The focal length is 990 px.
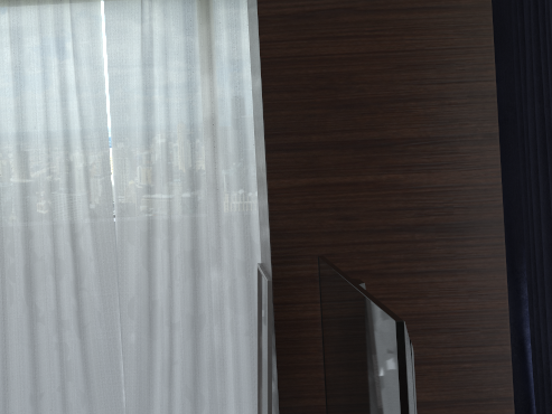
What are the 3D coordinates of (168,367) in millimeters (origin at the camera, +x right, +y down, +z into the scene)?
(-551, 820, 5089)

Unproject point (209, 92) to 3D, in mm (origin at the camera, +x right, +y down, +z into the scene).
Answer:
(-336, -586, 5025)

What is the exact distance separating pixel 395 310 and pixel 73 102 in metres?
2.29

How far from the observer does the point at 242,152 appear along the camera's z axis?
16.5 feet

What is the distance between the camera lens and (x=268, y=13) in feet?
11.0

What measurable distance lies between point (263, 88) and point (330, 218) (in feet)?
1.63

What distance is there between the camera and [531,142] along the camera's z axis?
487 cm

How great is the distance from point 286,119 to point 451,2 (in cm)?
69

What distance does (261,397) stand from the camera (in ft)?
12.7

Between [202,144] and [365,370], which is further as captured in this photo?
[202,144]

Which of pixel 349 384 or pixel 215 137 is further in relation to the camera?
pixel 215 137

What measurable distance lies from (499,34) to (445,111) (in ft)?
6.23

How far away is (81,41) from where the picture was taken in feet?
16.3

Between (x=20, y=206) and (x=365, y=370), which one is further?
(x=20, y=206)

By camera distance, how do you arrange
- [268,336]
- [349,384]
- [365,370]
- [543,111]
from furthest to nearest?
[543,111] > [268,336] > [349,384] > [365,370]

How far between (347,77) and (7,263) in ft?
7.84

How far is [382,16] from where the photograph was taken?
11.1 feet

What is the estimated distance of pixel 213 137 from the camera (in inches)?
198

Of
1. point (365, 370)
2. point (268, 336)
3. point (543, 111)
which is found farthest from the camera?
point (543, 111)

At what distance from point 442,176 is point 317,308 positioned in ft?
2.03

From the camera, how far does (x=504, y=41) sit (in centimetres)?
515

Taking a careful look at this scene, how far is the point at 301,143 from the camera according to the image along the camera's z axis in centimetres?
340

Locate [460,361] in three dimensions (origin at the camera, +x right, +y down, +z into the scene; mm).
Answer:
(618, 521, 3490)
